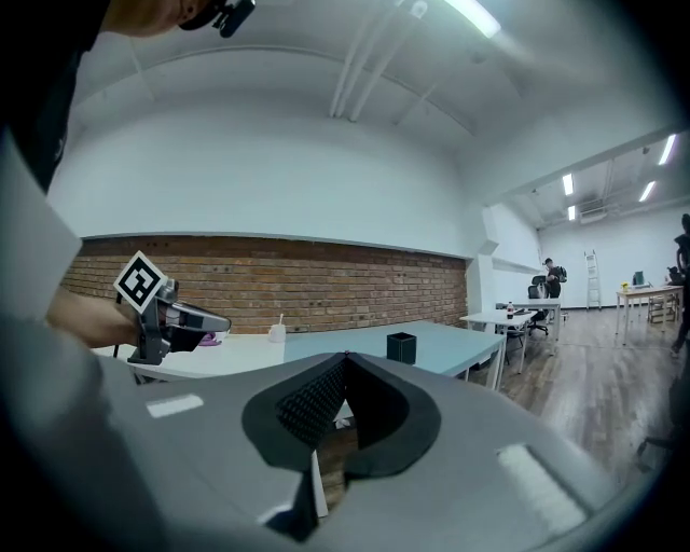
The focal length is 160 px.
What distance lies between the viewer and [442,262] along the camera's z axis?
1652 millimetres

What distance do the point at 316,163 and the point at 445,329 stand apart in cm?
159.5

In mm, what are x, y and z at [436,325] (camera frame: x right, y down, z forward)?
(721, 412, 1206)

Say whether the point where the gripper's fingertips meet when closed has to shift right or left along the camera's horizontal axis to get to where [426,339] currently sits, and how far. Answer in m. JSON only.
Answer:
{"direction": "right", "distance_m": 0.477}

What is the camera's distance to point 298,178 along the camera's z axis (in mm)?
1072

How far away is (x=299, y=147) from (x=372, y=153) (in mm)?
676

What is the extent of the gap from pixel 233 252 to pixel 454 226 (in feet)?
6.955

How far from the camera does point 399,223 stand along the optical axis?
132.8 cm

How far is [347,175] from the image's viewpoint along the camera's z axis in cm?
121.2

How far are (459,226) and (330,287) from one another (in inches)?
64.56

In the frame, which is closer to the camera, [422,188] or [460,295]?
[422,188]

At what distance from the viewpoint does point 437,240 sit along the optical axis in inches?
57.98

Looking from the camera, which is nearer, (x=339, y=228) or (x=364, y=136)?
(x=339, y=228)

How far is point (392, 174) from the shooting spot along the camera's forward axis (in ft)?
4.519

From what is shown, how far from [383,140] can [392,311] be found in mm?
1713

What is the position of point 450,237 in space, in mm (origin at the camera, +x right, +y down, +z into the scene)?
(1094, -393, 1557)

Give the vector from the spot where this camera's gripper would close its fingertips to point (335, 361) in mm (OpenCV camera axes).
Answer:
(0, 2, -10)

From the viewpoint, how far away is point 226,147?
2.946ft

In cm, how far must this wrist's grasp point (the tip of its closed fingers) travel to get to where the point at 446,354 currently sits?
76.0

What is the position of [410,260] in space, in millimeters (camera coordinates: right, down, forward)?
(595, -134, 1492)

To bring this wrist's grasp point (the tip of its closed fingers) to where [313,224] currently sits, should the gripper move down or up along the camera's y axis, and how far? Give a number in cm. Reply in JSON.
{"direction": "up", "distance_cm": 39.4}

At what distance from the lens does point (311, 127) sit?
114.7cm

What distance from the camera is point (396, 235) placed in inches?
51.27

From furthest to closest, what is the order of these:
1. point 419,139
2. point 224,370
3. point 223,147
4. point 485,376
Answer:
point 419,139 > point 485,376 > point 223,147 > point 224,370

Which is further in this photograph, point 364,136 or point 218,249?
point 364,136

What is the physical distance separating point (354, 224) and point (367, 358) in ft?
3.820

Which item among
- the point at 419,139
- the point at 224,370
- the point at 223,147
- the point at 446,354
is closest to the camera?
the point at 224,370
